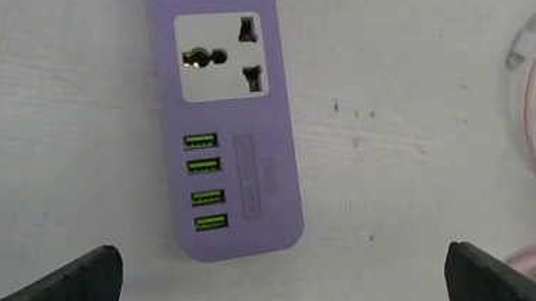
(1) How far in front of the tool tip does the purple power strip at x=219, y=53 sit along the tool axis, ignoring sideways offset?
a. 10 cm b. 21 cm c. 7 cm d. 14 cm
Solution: a
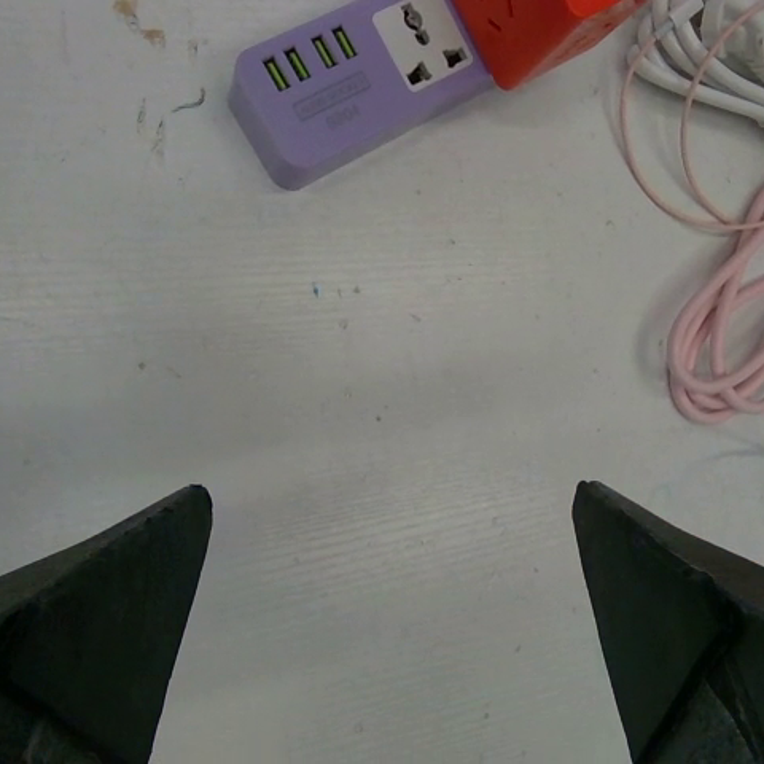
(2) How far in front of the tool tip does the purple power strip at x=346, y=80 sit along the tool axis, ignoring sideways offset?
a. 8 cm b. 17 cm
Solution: b
